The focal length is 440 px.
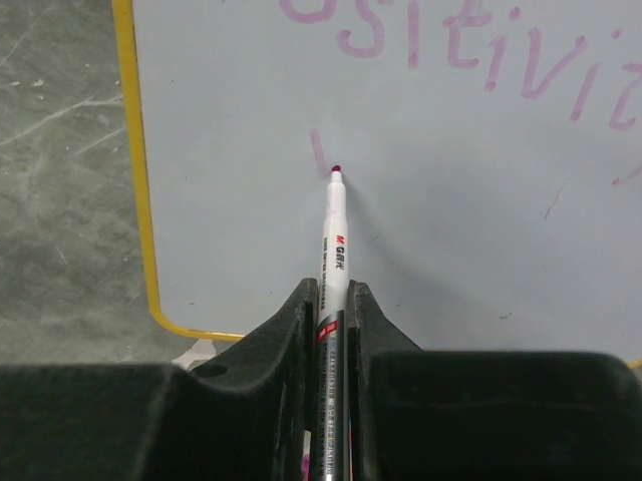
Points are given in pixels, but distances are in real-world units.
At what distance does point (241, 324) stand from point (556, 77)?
0.683ft

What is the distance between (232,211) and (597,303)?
22.3cm

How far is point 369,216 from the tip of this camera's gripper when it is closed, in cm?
6.9

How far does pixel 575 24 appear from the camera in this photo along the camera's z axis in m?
0.14

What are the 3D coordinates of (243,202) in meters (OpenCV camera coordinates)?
(-0.035, -0.017, 0.203)

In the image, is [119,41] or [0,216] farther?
[0,216]

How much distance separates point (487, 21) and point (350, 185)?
3.31 inches

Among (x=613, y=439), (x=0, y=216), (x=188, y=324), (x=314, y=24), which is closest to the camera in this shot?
(x=613, y=439)

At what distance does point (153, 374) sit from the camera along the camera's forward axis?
0.141ft

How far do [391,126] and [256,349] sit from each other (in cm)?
11.6

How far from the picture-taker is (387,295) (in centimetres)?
24.9

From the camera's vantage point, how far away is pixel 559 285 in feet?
0.80

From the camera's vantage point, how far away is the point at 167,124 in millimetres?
177

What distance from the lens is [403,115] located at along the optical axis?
0.562ft

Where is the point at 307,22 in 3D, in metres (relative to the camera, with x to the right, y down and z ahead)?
(-0.004, -0.075, 0.149)

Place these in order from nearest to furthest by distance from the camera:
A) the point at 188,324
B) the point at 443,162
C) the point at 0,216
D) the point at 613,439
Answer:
the point at 613,439 < the point at 443,162 < the point at 188,324 < the point at 0,216

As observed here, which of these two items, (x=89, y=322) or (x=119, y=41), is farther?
(x=89, y=322)

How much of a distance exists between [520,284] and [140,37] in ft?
0.72

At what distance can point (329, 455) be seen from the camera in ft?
0.32

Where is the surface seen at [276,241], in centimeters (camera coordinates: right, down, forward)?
(-2.2, 0.0, 22.0)

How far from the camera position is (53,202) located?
0.30 m

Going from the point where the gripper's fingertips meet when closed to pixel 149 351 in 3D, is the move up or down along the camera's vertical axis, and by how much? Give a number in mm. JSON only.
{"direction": "down", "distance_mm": 53}

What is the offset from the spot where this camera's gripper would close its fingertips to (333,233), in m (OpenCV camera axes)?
(-0.001, -0.021, 0.005)

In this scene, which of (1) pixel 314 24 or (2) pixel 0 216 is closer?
(1) pixel 314 24

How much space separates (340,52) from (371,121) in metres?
0.03

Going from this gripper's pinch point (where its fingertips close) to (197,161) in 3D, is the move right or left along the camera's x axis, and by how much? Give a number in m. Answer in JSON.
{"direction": "left", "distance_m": 0.058}

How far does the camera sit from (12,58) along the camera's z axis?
310 millimetres
